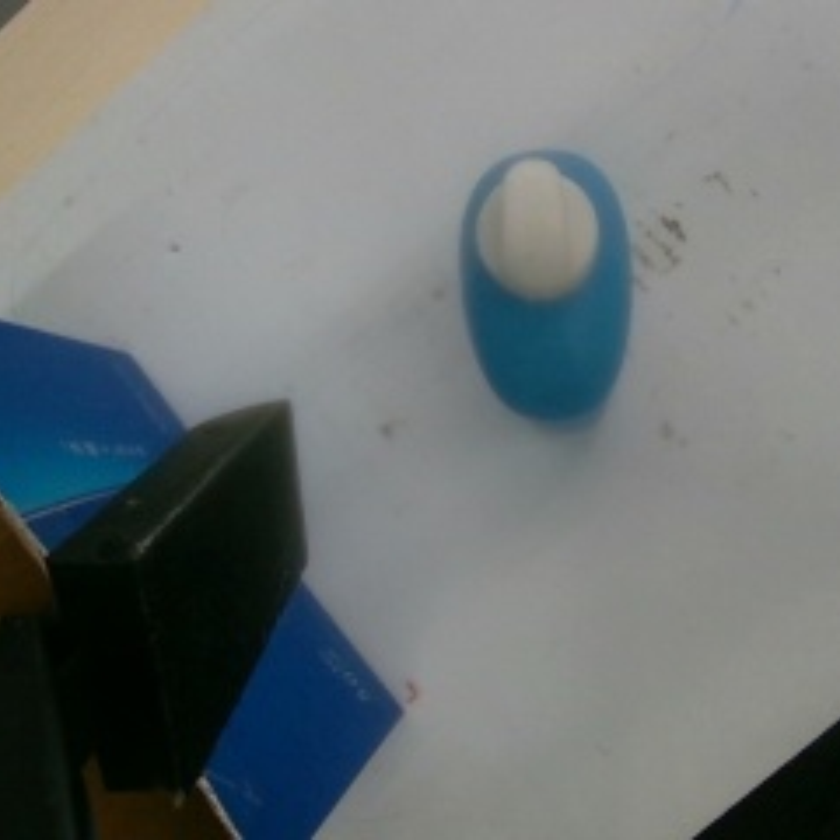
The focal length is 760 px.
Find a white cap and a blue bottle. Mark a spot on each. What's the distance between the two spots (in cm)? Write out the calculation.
White cap: at (537, 218), depth ≈ 19.7 cm
Blue bottle: at (547, 271), depth ≈ 20.1 cm
Offset in the image plane ≈ 1.3 cm
Depth offset = 20.1 − 19.7 = 0.4 cm
Total distance = √(offset in the image plane² + depth offset²) = √(1.3² + 0.4²) = 1.4 cm
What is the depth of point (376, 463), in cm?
39.6
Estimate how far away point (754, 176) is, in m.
0.382
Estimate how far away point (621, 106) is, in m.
0.390
